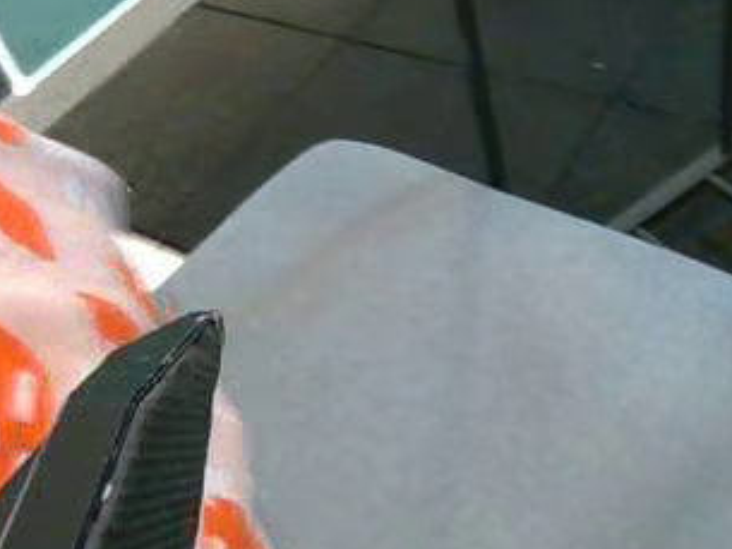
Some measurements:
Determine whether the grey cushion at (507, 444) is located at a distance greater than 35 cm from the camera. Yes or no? Yes.
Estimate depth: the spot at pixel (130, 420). The spot at pixel (130, 420) appears at a camera distance of 9 cm.
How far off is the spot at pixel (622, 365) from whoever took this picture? In this image, the depth of the spot at pixel (622, 365) is roughly 59 cm.
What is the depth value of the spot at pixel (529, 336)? Along the camera's viewing axis, the spot at pixel (529, 336) is 62 cm out.
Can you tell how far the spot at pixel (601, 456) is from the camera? The spot at pixel (601, 456) lies at roughly 55 cm from the camera.
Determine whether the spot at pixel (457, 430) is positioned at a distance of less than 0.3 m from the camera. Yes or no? No.
